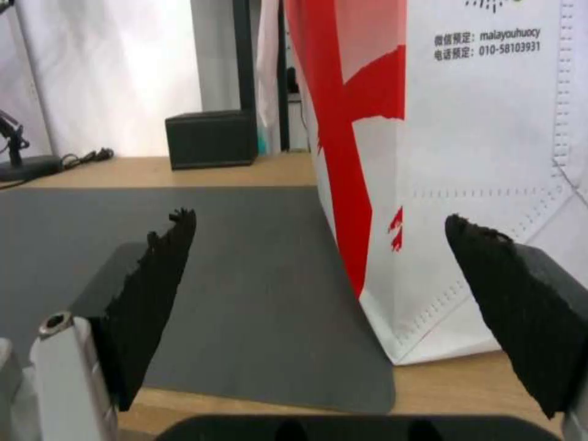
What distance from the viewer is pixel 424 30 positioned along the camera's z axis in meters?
0.17

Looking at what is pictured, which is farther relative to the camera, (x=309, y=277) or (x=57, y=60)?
(x=57, y=60)

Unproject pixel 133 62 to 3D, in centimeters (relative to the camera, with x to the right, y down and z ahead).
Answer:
(-46.6, -33.7, 85.2)

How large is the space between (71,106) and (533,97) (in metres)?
1.15

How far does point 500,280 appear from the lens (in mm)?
94

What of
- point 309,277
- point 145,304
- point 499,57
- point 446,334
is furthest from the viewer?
point 309,277

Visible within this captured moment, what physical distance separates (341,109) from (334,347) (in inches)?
5.63

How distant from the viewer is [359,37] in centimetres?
18.7

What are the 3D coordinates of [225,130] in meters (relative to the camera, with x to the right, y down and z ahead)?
(-0.166, -0.157, 0.704)

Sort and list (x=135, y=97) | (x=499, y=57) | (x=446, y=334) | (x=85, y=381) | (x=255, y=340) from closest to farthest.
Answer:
1. (x=85, y=381)
2. (x=499, y=57)
3. (x=446, y=334)
4. (x=255, y=340)
5. (x=135, y=97)

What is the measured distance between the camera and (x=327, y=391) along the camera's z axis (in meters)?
0.21

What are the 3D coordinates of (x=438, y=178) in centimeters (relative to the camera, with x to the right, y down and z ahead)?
(8.9, -1.9, 18.5)

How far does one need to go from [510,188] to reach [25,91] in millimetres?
1221

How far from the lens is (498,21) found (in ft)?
0.54

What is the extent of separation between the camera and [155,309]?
0.305 ft

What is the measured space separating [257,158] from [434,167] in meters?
0.64

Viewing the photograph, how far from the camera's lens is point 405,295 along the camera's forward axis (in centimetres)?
20.7

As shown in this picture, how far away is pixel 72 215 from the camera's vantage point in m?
0.52

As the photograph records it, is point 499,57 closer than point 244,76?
Yes

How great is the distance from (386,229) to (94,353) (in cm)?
17.1

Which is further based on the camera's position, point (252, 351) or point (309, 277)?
point (309, 277)

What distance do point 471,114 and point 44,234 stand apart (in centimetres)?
58.5

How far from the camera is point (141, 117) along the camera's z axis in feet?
2.92
